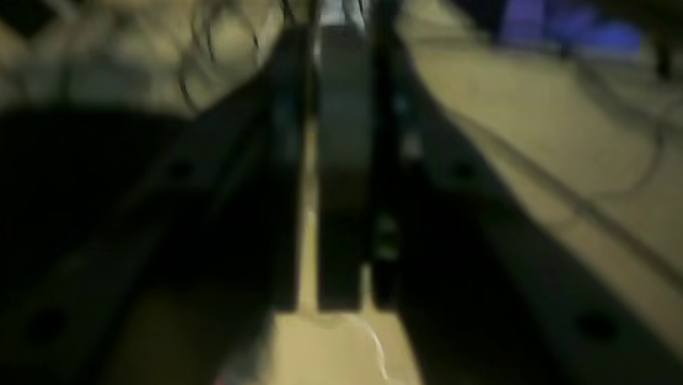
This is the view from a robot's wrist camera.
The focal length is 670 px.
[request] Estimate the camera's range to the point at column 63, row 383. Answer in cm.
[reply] 5.8 centimetres
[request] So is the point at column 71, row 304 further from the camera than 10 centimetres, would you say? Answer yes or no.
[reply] no
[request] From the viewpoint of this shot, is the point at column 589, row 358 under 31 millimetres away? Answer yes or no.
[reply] no
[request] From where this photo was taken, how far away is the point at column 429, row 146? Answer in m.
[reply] 0.088 metres
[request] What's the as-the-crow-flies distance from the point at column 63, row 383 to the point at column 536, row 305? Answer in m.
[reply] 0.043 metres
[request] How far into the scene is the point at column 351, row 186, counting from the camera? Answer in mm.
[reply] 93 millimetres
